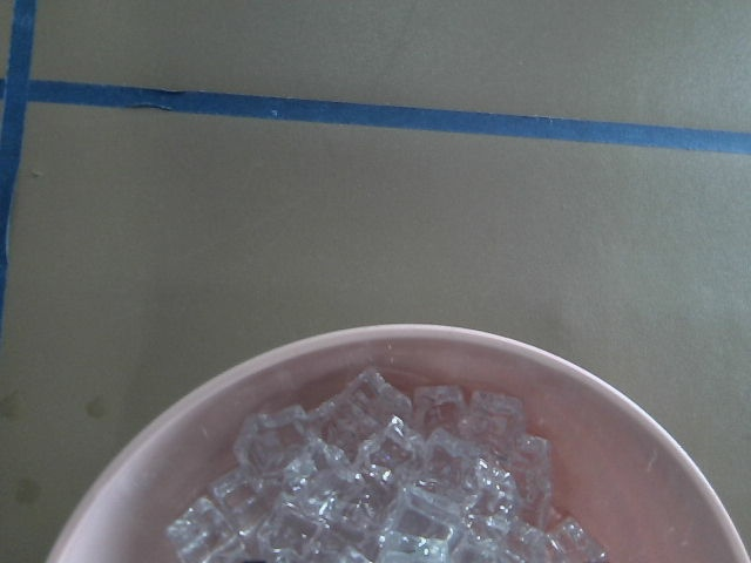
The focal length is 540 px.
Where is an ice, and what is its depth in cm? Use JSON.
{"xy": [439, 404], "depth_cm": 20.4}
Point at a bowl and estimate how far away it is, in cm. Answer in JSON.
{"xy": [627, 481], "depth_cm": 17.9}
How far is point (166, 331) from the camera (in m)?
0.239
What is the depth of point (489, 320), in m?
0.249
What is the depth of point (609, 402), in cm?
15.5
